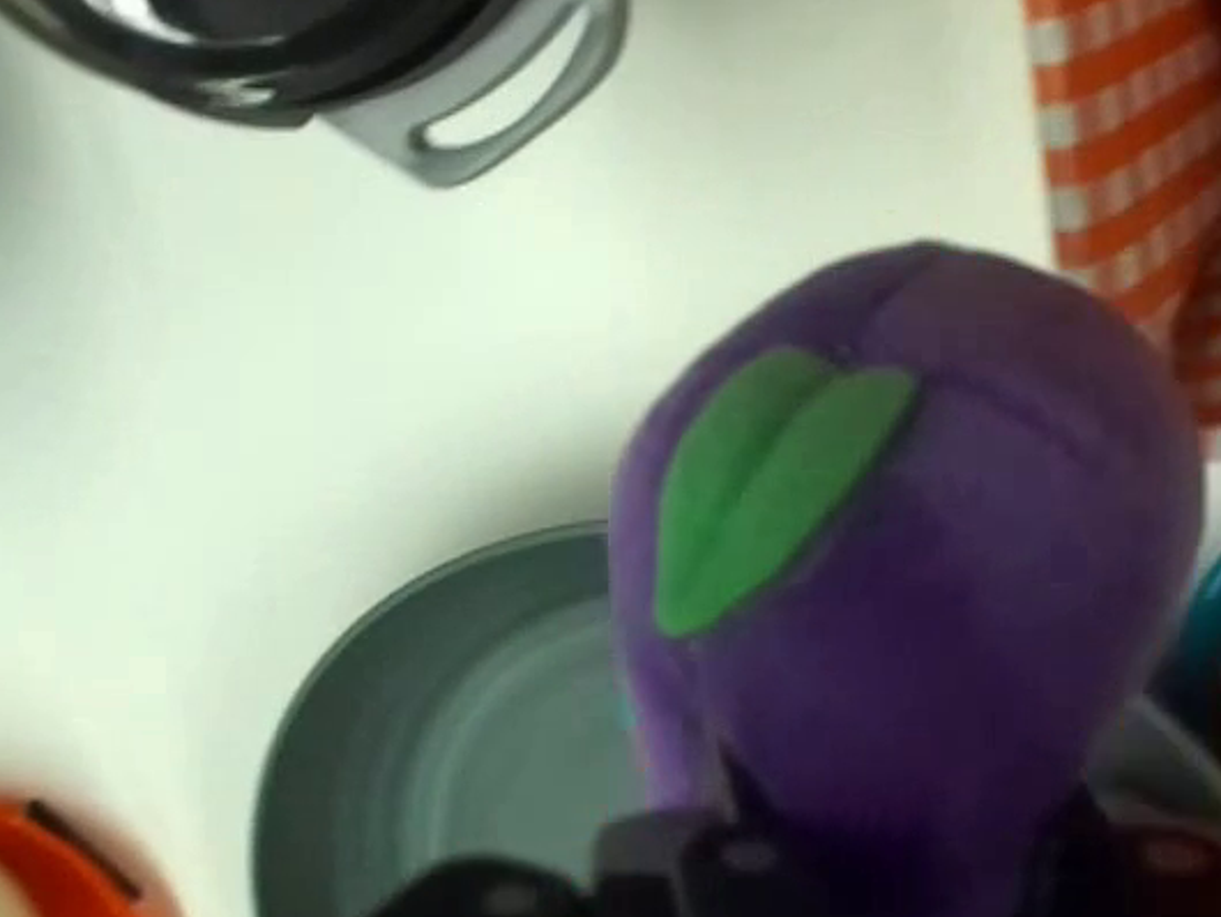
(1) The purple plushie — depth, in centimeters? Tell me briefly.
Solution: Maybe 12.9 cm.
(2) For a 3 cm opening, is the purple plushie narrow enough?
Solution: no
